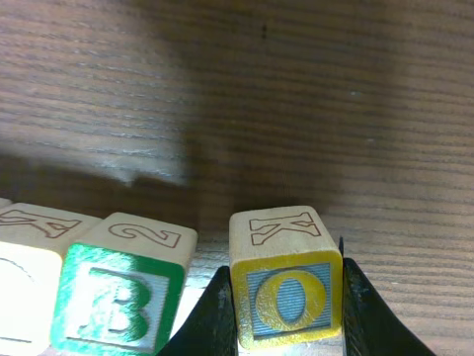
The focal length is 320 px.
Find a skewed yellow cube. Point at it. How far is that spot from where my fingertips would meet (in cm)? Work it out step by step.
Where the fingertips would meet: pixel (277, 294), depth ≈ 9.5 cm
Skewed yellow cube: pixel (286, 261), depth ≈ 8.5 cm
Ahead = object depth - fingertip depth = 8.5 - 9.5 = -1.0 cm
Right of the fingertips ≈ 0.3 cm
Down from the fingertips ≈ -1.2 cm
Total distance = sqrt(ahead^2 + right^2 + down^2) = sqrt((-1.0)^2 + 0.3^2 + (-1.2)^2) = 1.6 cm
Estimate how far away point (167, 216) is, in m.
0.112
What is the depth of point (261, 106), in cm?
11.1
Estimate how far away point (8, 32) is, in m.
0.098
